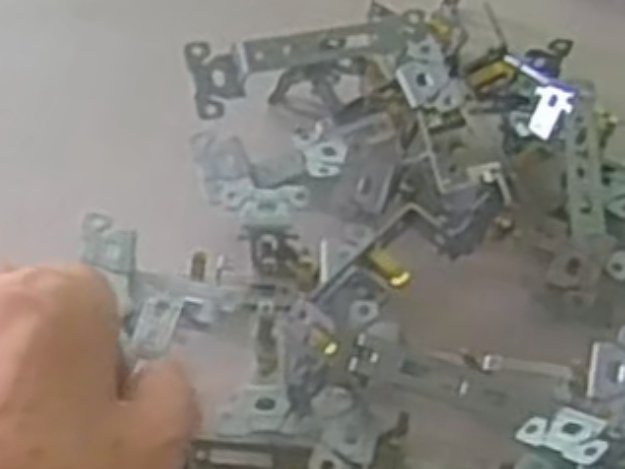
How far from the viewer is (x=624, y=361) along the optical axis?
42.5 centimetres

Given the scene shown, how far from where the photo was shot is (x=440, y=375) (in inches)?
18.07

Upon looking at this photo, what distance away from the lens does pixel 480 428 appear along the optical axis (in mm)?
449

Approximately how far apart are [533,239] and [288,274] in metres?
0.10

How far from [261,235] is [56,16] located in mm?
156

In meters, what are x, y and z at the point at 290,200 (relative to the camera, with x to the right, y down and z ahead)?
(-0.008, -0.013, 0.490)

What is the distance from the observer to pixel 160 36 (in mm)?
559

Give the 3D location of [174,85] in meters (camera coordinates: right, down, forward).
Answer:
(-0.056, -0.061, 0.536)

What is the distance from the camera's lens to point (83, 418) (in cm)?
33.7

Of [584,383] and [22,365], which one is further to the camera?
[584,383]

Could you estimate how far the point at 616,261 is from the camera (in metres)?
0.47

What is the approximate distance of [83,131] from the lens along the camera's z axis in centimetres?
53.1

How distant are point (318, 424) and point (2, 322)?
0.13 meters

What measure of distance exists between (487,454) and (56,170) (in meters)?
0.21

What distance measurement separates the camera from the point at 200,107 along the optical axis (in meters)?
0.53

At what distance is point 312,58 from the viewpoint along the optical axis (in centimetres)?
52.7

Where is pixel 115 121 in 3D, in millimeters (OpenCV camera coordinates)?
(-79, -46, 531)

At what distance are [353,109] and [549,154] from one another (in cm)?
8.6

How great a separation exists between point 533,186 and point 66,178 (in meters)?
0.18
